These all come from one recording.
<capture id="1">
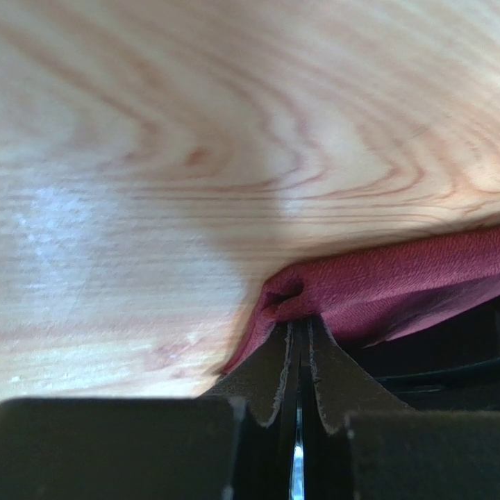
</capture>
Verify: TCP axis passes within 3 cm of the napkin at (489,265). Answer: No.
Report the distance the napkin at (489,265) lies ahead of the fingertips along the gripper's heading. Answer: 1.2 cm.
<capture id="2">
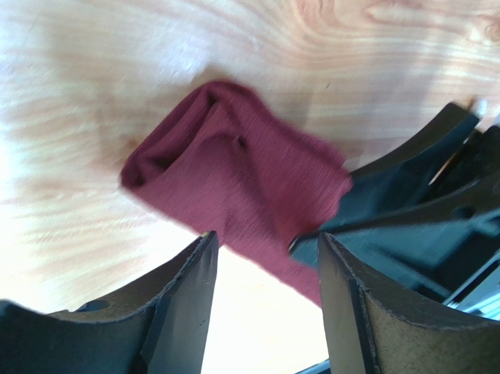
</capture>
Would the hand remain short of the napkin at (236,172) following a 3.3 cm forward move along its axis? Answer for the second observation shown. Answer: Yes.
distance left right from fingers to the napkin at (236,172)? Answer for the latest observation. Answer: Left by 1.7 cm.
